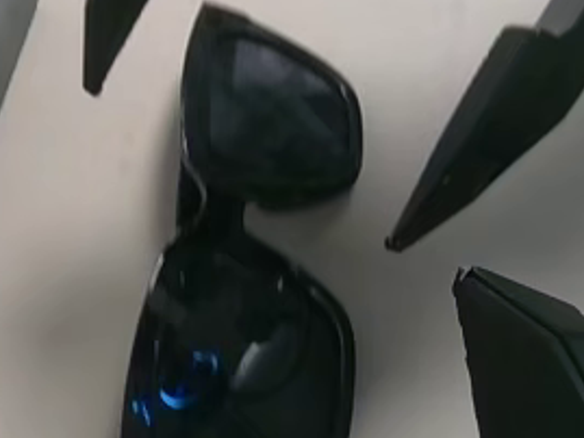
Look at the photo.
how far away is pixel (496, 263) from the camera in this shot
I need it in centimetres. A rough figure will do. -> 24
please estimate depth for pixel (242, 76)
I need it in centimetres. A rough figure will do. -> 26
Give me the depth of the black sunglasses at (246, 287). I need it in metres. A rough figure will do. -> 0.22
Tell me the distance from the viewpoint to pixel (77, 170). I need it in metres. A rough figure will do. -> 0.26
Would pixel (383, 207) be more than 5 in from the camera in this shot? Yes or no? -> yes
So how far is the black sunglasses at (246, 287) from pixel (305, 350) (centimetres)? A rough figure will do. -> 2
